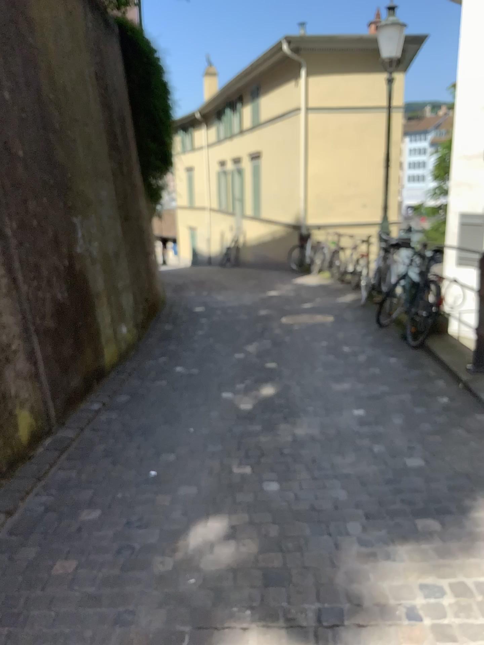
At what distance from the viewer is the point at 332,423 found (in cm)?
356

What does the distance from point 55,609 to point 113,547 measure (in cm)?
38

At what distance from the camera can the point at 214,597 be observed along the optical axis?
1.98m

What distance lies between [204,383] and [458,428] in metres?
2.09

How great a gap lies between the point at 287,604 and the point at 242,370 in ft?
10.1

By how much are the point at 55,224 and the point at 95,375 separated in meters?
1.34

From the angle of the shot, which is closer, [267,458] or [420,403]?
[267,458]

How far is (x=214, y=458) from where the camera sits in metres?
3.13

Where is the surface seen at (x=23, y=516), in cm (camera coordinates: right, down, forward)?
(-106, 94, 262)

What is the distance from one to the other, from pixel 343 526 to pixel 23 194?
2.70 metres

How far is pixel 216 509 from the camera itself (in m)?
2.58

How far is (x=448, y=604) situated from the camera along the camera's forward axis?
188 centimetres

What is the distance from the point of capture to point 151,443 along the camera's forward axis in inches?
134

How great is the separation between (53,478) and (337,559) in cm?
163

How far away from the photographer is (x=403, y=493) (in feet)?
8.57

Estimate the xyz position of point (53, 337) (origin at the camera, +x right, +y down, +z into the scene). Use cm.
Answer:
(-127, 11, 365)

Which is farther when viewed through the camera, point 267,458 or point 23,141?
point 23,141

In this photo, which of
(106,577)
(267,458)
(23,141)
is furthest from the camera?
(23,141)

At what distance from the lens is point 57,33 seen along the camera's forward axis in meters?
4.72

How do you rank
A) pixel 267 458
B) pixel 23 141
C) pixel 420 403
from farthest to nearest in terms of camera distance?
pixel 420 403 > pixel 23 141 > pixel 267 458

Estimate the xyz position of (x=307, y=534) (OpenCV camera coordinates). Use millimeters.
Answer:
(277, 917, 2338)

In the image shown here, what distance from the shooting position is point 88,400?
165 inches
